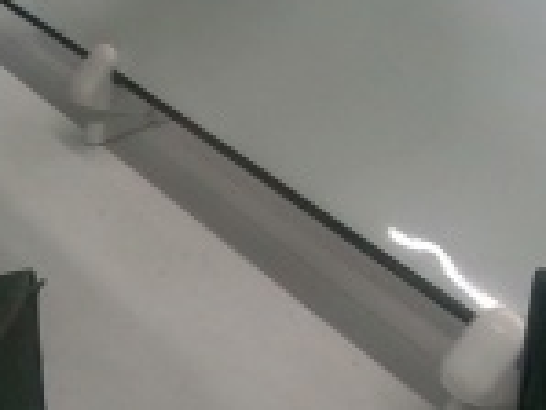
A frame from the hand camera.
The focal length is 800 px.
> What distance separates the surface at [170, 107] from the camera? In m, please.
0.259
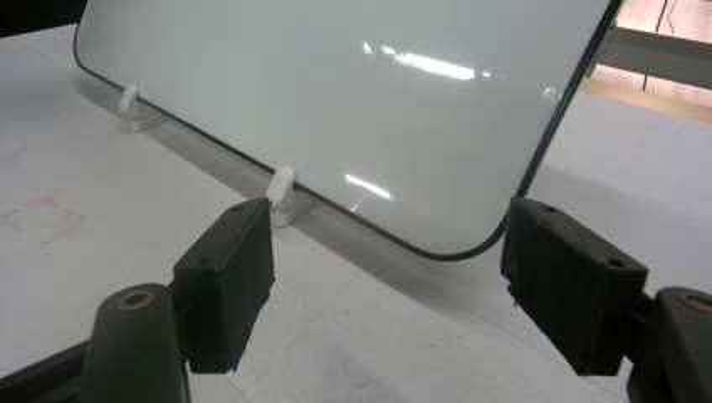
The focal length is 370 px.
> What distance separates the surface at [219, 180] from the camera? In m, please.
0.247
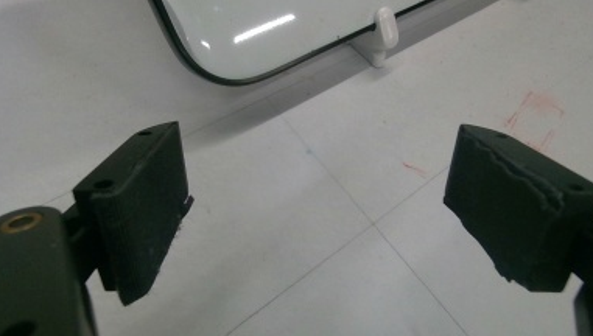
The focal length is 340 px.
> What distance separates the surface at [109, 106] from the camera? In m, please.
0.180
